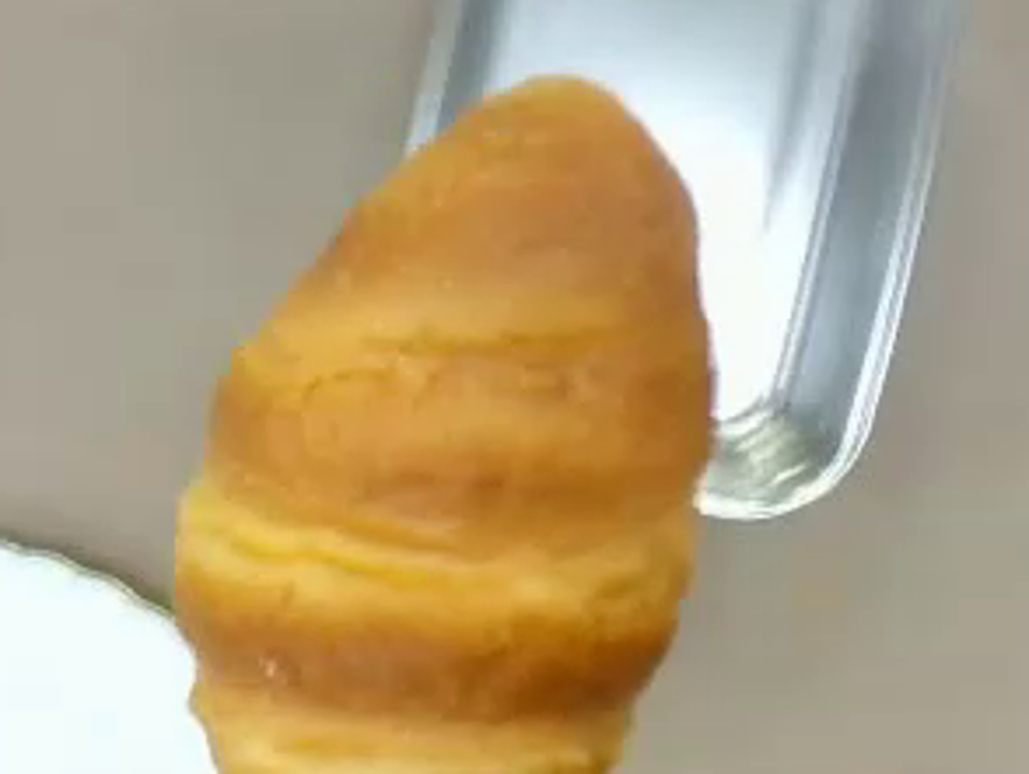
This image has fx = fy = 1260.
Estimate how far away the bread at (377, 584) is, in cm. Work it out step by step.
Real size ≈ 4.4 cm
Opposite edges: (181, 526), (651, 665)
Size in the image = sqrt((651 - 181)^2 + (665 - 526)^2) = 490 px
Depth = focal length * real size / size in the image = 1260 * 4.4 / 490 = 11.3 cm
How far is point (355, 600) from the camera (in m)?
0.104
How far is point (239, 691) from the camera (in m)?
0.111
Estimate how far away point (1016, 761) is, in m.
0.370
